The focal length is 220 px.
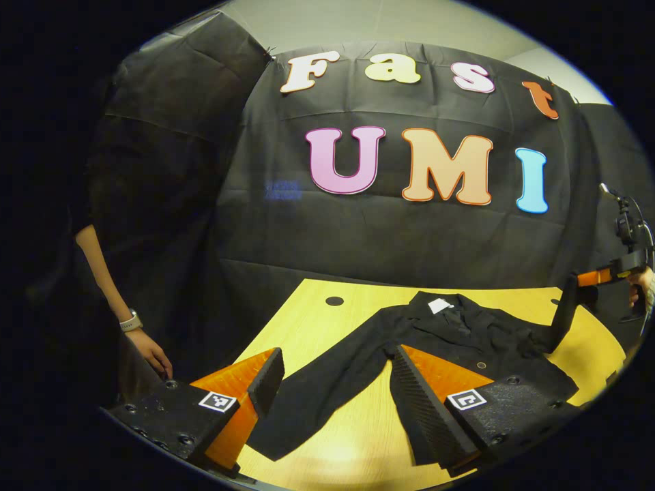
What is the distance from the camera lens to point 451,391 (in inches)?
2.58

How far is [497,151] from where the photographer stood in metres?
0.541

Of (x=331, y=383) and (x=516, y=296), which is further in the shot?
(x=516, y=296)

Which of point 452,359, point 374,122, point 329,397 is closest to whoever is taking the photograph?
point 329,397

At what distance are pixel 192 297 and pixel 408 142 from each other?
1011 millimetres

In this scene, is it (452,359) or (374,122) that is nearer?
(452,359)

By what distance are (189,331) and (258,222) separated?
0.571 meters

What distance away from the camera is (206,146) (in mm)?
660

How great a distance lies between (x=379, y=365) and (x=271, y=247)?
0.681 m

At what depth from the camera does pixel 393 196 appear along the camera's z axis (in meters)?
0.723

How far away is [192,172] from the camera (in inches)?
24.67

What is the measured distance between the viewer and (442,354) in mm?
341

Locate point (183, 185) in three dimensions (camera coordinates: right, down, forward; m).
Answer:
(-0.502, -0.236, 0.597)

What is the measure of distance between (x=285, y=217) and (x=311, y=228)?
120 millimetres

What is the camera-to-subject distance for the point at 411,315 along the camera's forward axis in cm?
49.5

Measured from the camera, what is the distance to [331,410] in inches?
9.43

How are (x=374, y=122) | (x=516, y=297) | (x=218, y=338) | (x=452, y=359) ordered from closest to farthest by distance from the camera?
(x=452, y=359), (x=516, y=297), (x=374, y=122), (x=218, y=338)

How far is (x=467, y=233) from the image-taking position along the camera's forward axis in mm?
665

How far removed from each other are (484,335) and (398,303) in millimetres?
271

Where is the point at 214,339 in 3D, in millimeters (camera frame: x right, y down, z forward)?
(-490, 453, 750)

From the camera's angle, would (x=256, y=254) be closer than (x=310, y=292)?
No

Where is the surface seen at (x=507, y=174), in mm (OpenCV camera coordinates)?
(664, -306, 553)

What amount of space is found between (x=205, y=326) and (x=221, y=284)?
8.96 inches
